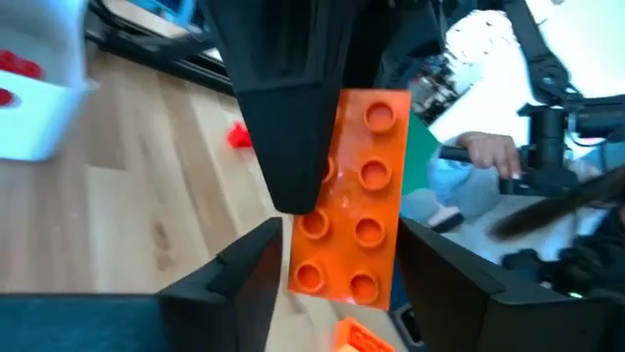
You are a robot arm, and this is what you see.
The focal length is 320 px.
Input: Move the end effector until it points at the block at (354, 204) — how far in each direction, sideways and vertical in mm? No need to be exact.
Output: Right: 2 millimeters, then up: 16 millimeters
